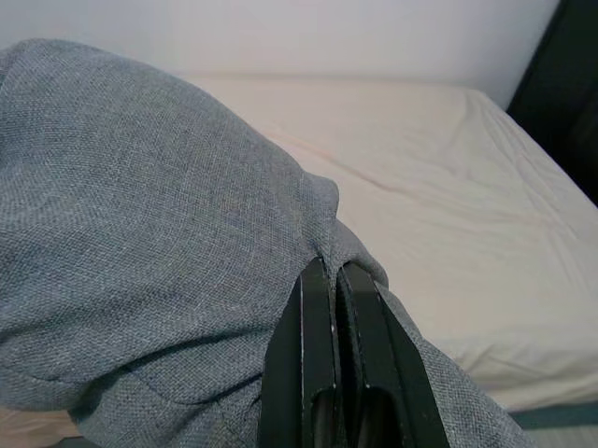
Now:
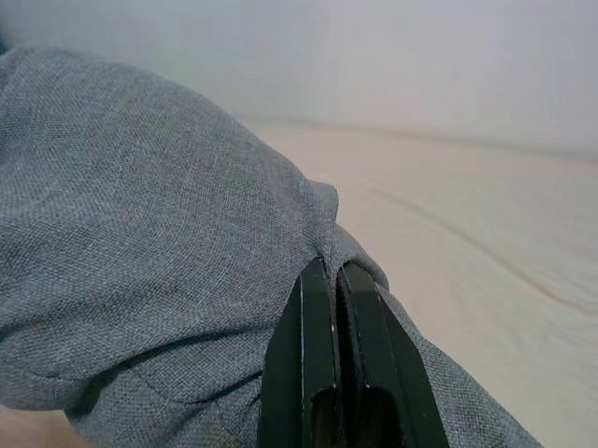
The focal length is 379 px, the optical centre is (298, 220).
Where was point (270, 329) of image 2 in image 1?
moved
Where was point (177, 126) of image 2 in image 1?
moved
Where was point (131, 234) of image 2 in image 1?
moved
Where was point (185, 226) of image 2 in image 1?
moved
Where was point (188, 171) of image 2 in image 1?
moved
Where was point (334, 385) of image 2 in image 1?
on the gripper
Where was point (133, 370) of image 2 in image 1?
moved
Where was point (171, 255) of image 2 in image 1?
moved
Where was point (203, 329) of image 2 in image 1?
moved
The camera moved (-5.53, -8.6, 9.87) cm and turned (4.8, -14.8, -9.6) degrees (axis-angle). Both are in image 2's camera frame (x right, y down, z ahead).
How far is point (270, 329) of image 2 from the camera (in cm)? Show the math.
Match in image 1: it moved, so can't triangulate
Depth by eye ≈ 10.0 cm
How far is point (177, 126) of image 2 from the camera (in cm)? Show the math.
Match in image 1: it moved, so can't triangulate
Depth by eye ≈ 11.8 cm
